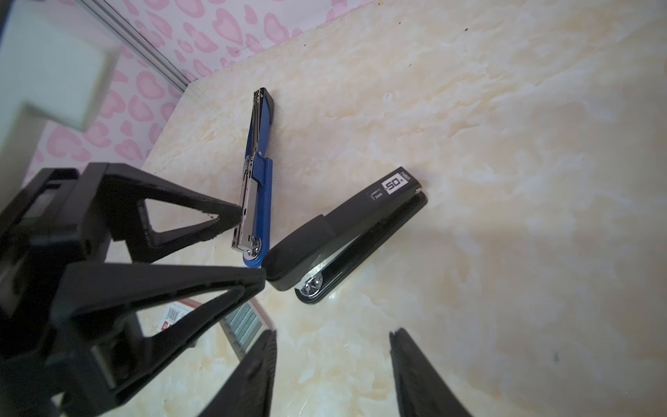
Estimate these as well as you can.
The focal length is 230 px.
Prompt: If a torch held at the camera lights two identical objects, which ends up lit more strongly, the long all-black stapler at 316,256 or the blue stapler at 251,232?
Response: The long all-black stapler

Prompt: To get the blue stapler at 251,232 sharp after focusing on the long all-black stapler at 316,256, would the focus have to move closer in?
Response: No

